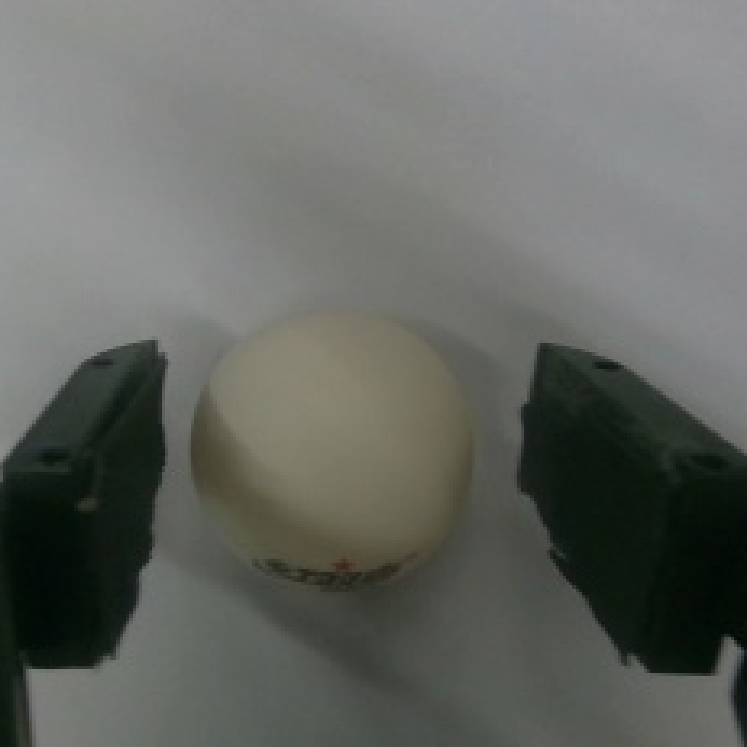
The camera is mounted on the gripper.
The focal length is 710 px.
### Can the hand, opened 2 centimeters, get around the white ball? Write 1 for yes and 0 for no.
0

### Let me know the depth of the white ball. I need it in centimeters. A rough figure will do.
8

